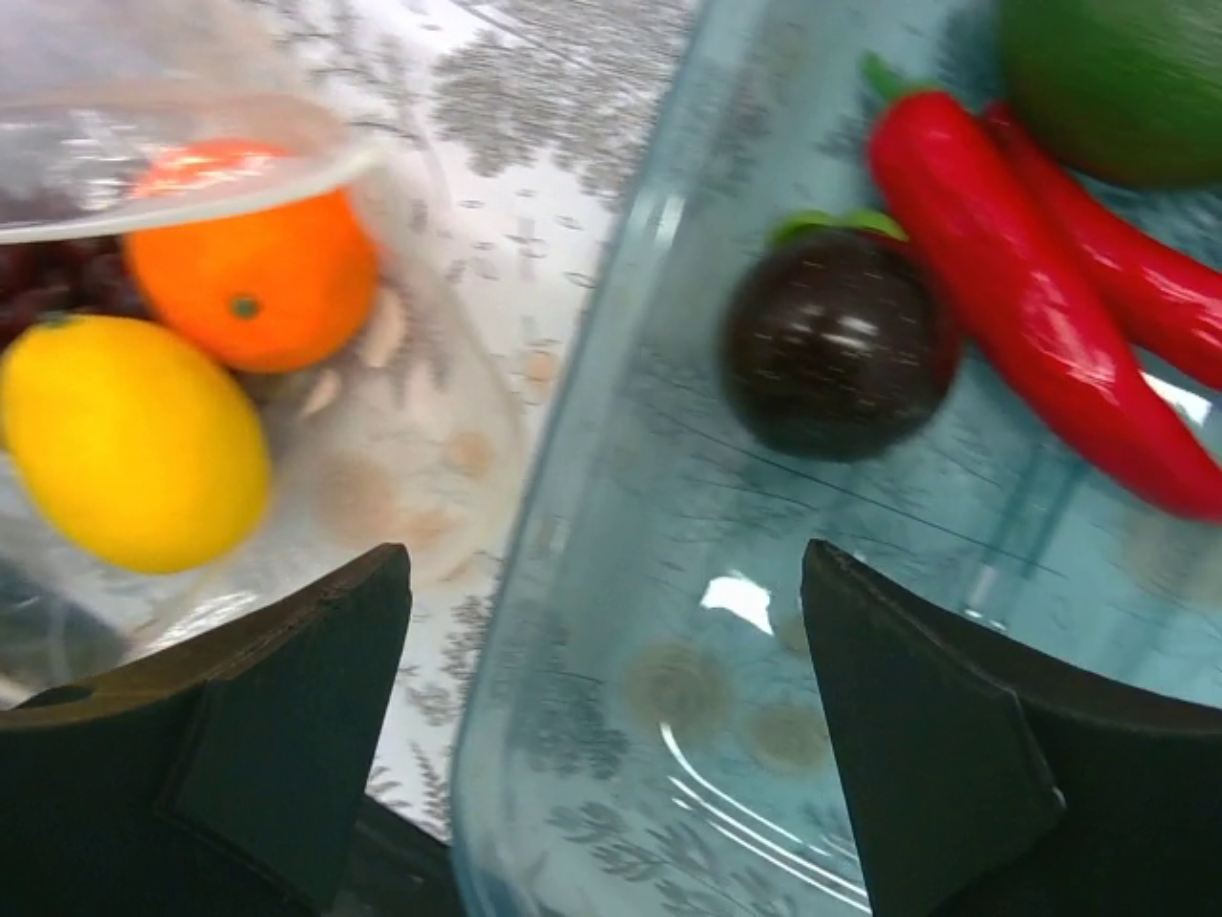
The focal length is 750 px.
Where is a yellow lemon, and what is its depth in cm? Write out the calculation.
Location: (134, 438)
Opposite edges: (83, 316), (189, 568)
Size in the image = sqrt((189 - 83)^2 + (568 - 316)^2) = 273 px
Physical size ≈ 7.9 cm
Depth = focal length * physical size / size in the image = 750 * 7.9 / 273 = 21.7 cm
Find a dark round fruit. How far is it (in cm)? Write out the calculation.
Location: (842, 344)
Opposite edges: (735, 412), (926, 286)
Size in the image = sqrt((926 - 735)^2 + (412 - 286)^2) = 229 px
Physical size ≈ 5.7 cm
Depth = focal length * physical size / size in the image = 750 * 5.7 / 229 = 18.7 cm
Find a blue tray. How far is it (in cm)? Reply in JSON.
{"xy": [646, 768], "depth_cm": 27.7}
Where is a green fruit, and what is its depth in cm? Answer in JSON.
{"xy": [1114, 81], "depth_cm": 17.0}
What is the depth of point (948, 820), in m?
0.09
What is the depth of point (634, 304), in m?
0.26
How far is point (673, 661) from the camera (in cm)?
26.9
